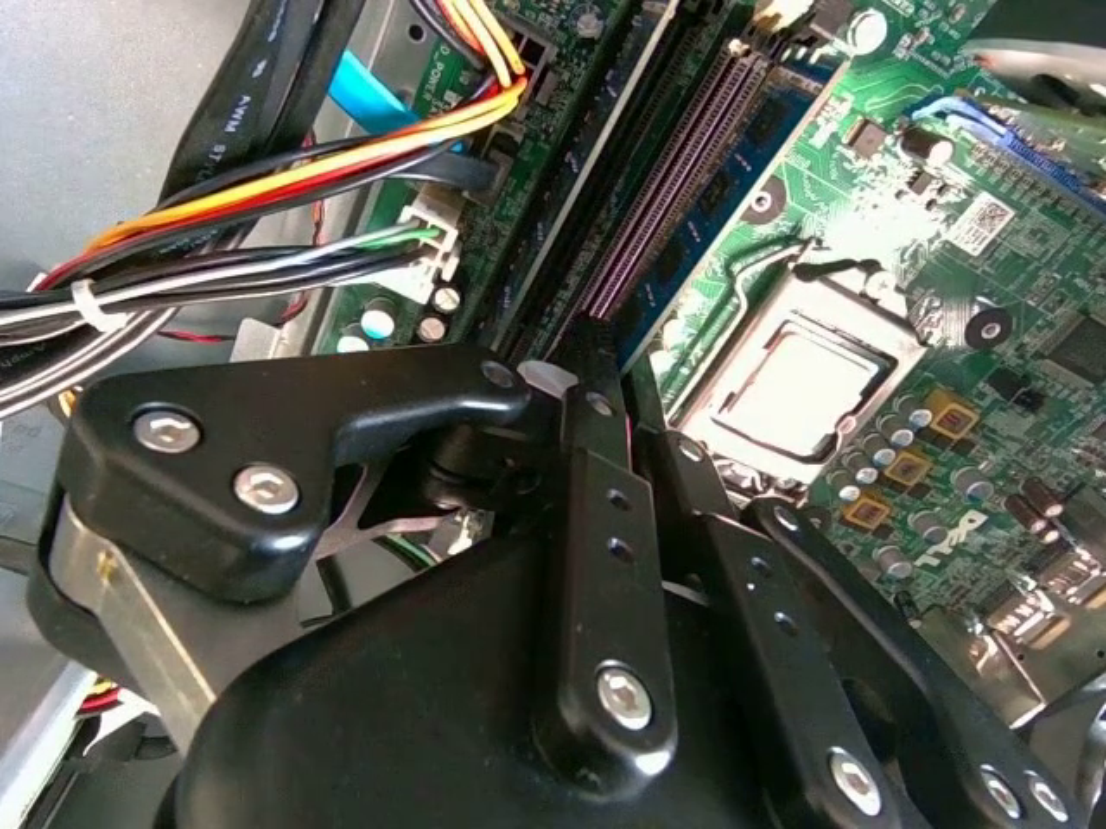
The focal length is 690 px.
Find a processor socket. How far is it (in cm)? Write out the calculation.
Position in the image: (823, 354)
Opposite edges: (736, 460), (867, 299)
Apparent span = √((867 - 736)² + (460 - 299)²) = 208 px
Actual span ≈ 5.5 cm
Depth = focal length × actual span / apparent span = 690 × 5.5 / 208 = 18.2 cm
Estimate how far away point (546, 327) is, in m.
0.169
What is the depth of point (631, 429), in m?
0.138
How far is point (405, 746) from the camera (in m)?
0.060
